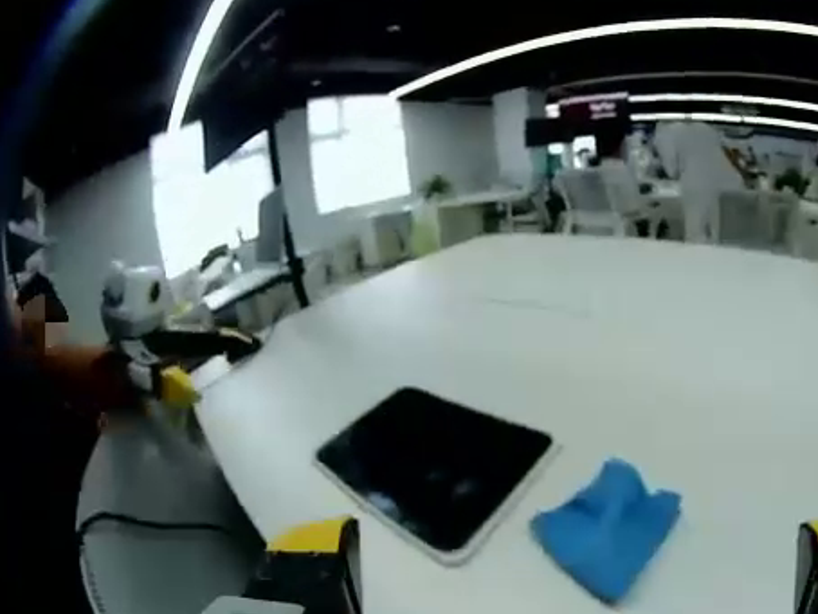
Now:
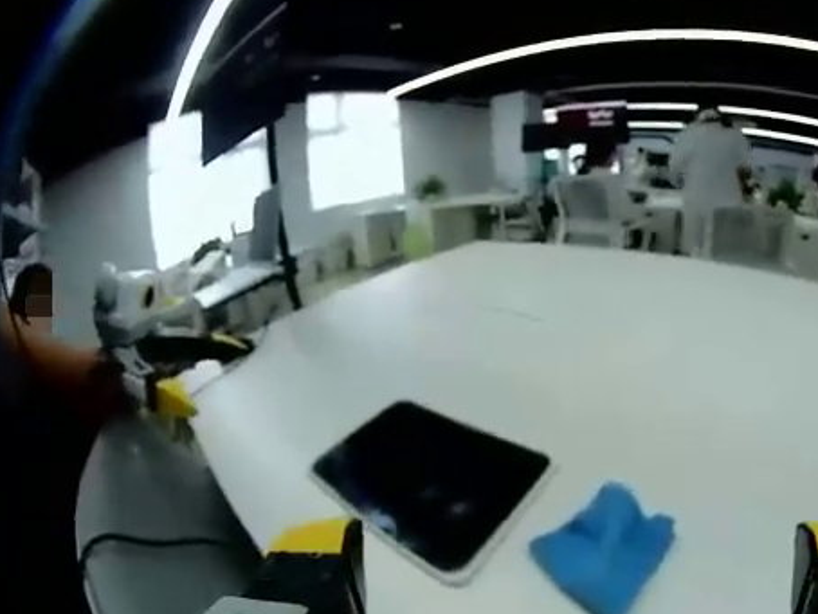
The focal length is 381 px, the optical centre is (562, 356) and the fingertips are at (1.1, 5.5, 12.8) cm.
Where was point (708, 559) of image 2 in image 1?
[714, 536]
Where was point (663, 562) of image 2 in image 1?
[668, 539]
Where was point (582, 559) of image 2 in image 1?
[583, 537]
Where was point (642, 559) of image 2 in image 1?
[645, 536]
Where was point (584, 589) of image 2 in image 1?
[585, 568]
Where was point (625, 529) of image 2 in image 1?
[627, 505]
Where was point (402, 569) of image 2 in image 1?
[402, 551]
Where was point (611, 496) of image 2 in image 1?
[614, 472]
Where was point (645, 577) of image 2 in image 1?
[648, 554]
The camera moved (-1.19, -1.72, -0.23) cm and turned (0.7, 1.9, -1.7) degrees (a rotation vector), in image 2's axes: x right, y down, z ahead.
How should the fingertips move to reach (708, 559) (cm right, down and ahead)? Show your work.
Match in image 1: (714, 536)
Lens distortion: too large to triangulate
Depth ≈ 25.4 cm
Right of the camera ≈ 11.6 cm
Down from the camera ≈ 16.0 cm
From the fingertips = (right, down, depth) - fingertips = (11.6, 16.0, 25.4) - (1.1, 5.5, 12.8) = (10.5, 10.5, 12.6) cm
Between the fingers? no
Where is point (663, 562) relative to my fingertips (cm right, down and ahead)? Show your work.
Match in image 1: (668, 539)
Lens distortion: too large to triangulate
Depth ≈ 25.7 cm
Right of the camera ≈ 7.9 cm
Down from the camera ≈ 16.0 cm
From the fingertips = (right, down, depth) - fingertips = (7.9, 16.0, 25.7) - (1.1, 5.5, 12.8) = (6.8, 10.5, 12.9) cm
Between the fingers? no
